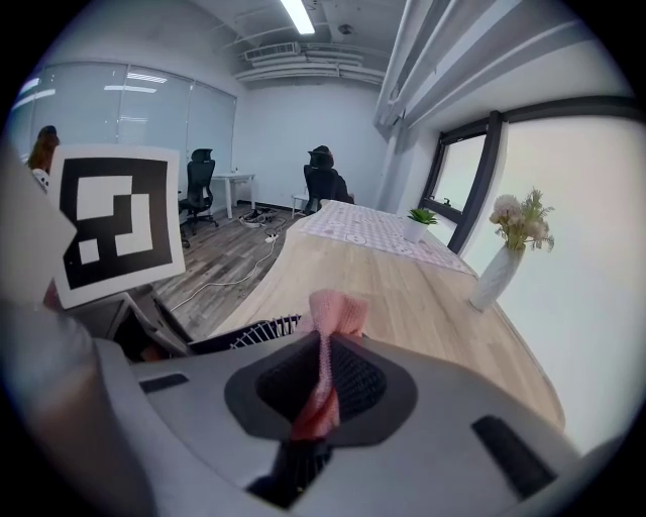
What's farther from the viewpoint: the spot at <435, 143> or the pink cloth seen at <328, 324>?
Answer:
The spot at <435, 143>.
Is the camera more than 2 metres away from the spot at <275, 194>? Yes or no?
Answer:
Yes.
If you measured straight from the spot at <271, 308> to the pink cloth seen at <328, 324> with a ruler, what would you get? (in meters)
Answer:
Approx. 0.166 metres.
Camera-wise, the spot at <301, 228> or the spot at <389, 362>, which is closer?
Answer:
The spot at <389, 362>.
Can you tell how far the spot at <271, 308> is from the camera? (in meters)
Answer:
Approx. 0.238 metres.
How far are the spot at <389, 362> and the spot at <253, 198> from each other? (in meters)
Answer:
Approx. 3.764 metres.
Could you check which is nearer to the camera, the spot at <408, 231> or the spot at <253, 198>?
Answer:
The spot at <408, 231>.
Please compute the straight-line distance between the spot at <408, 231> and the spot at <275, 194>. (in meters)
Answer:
Approx. 3.177 metres.
